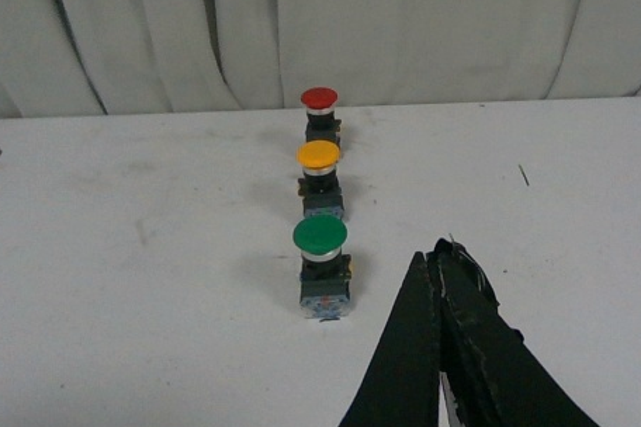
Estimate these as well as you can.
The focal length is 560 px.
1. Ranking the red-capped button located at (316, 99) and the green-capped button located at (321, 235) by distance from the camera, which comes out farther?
The red-capped button
